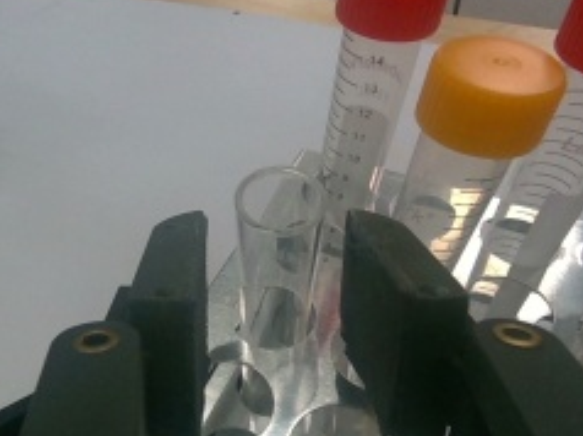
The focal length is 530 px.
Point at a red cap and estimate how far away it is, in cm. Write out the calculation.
Location: (390, 6)
Endpoints: (339, 4), (444, 4)
Size in the image = 444 - 339 = 105 px
True size ≈ 2.0 cm
Depth = focal length · true size / size in the image = 530 · 2.0 / 105 = 10.1 cm
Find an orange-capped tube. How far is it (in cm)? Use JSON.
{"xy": [496, 82], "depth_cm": 8.0}
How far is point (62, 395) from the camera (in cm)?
6.2
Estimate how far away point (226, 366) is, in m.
0.113
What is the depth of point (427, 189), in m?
0.095
